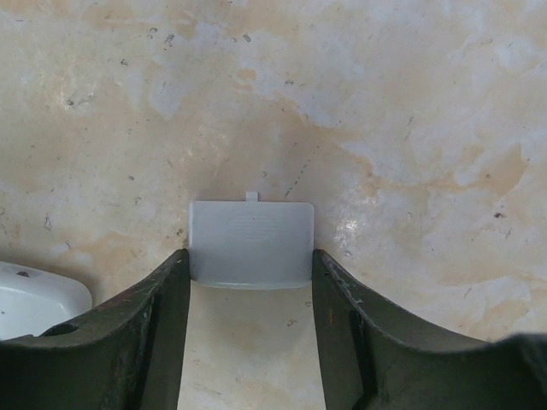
[request] How far does the flat grey-white battery cover located at x=251, y=235 lie from the point of view of this shot? Report lengths in cm. Tell me briefly.
[reply] 14.2 centimeters or so.
[request] For this image, determine the depth of the spot at x=394, y=291. Report lengths in cm. Tell me briefly.
[reply] 15.6 centimeters or so.
[request] How far from the camera would you say the spot at x=198, y=277 is? Report lengths in cm. Tell me briefly.
[reply] About 14.2 centimeters.
[request] When you look at this picture and think about how far things are from the camera, which would you say is nearer, the spot at x=527, y=213 or the spot at x=139, y=307? Answer in a sentence.
[reply] The spot at x=139, y=307 sits closer.
[request] Estimate the distance from the camera to the spot at x=350, y=20. Report lengths in cm. Answer in a sentence.
[reply] That's 13.6 centimeters.
[request] How far is the spot at x=189, y=155 from where the picture was taken? Report lengths in cm. Tell me briefly.
[reply] Somewhere near 14.3 centimeters.
